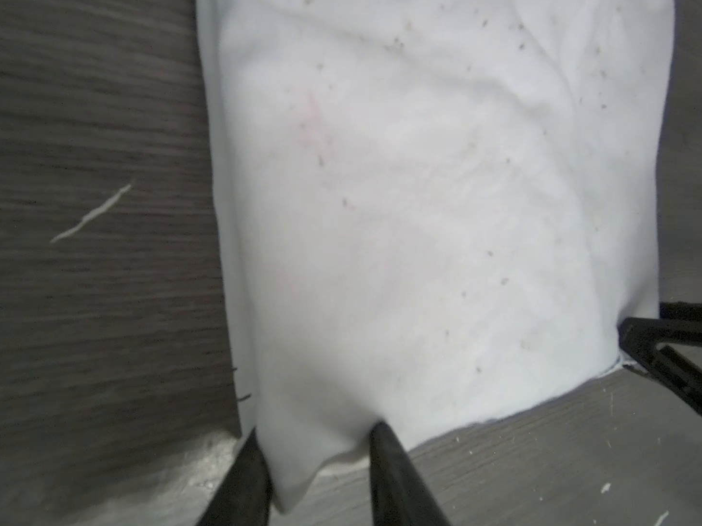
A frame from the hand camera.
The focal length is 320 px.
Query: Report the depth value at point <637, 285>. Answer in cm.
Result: It's about 17.4 cm away.
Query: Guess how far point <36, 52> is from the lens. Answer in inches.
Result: 2.8 in, roughly.
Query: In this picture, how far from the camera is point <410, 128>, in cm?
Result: Point <410, 128> sits about 9.0 cm away.
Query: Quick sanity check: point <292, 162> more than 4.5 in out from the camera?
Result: no
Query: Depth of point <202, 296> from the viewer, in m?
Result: Estimated at 0.096 m.
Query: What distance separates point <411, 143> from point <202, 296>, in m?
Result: They're about 0.075 m apart.
